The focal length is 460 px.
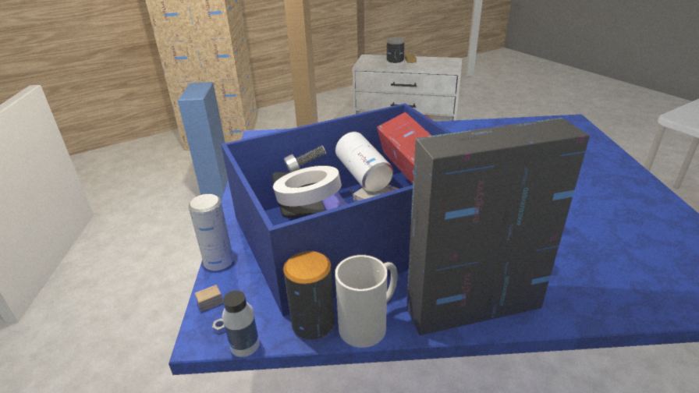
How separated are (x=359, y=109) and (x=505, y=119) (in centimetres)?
111.7

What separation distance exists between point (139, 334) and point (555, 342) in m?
1.375

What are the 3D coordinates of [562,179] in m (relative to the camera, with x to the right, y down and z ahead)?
(0.271, -0.021, 0.591)

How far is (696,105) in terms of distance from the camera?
6.225ft

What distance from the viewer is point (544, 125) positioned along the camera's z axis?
1.938 feet

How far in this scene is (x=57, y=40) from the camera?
2.415 metres

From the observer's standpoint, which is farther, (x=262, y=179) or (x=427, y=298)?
(x=262, y=179)

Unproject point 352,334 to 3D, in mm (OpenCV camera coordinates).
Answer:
(4, 199, 666)

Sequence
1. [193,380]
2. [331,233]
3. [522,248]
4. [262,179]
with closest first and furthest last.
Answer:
[522,248] → [331,233] → [262,179] → [193,380]

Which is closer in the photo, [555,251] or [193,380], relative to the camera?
[555,251]

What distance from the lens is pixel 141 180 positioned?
2.435 m

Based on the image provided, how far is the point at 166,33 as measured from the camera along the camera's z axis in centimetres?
234.1

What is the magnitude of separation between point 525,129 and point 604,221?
0.451 metres

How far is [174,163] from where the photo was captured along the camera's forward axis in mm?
2582

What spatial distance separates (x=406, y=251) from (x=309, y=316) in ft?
0.699

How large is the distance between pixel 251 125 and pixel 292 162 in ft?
6.739

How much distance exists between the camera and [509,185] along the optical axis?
0.575m

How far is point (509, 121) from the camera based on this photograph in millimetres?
1312

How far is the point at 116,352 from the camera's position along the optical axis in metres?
1.512

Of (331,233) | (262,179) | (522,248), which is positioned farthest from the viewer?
(262,179)

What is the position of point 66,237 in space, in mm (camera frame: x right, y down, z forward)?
(-1188, 172, 1949)

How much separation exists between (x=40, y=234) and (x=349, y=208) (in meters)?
1.619
